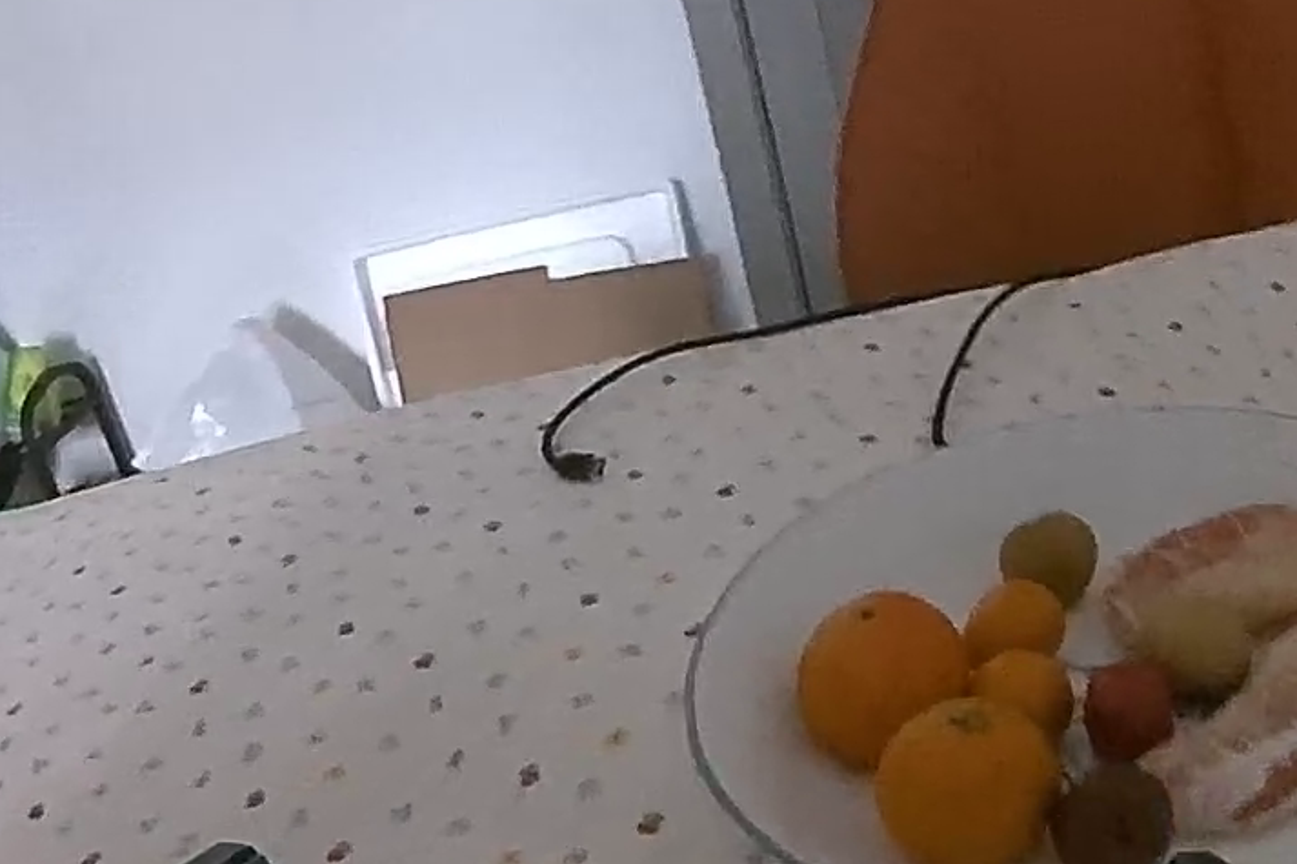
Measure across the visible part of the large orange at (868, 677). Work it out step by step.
True size ≈ 4.0 cm
Edges: (808, 731), (941, 613)
Size in the image = sqrt((941 - 808)^2 + (731 - 613)^2) = 178 px
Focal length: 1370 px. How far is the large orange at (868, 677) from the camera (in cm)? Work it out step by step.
Distance = focal length * true size / size in the image = 1370 * 4.0 / 178 = 30.8 cm
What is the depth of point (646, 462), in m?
0.51
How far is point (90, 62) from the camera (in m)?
1.65
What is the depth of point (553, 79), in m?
1.66
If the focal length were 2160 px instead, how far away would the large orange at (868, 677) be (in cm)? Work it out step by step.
Distance = focal length * true size / size in the image = 2160 * 4.0 / 178 = 48.5 cm
